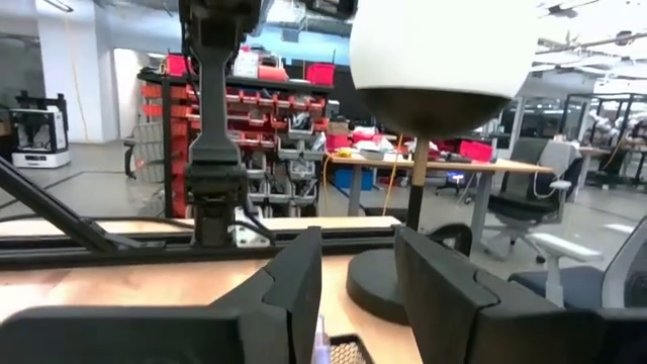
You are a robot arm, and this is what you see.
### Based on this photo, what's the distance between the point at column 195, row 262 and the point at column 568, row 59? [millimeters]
approximately 5981 millimeters

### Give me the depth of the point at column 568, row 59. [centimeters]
approximately 470.8 centimeters

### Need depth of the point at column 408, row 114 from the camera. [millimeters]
approximately 338 millimeters

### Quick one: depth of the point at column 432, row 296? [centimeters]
approximately 7.6 centimeters

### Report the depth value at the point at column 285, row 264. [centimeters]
approximately 7.5 centimeters

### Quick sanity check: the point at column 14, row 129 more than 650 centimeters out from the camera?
no

